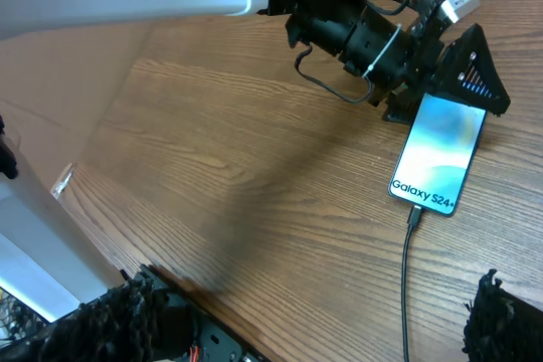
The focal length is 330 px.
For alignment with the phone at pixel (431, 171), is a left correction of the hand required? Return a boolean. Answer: False
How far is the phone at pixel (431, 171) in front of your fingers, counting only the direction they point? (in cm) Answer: Estimated 26 centimeters.
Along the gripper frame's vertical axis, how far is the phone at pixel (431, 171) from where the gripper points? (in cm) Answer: The gripper should go 7 centimeters down.
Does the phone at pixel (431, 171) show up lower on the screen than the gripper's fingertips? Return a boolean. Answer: False.
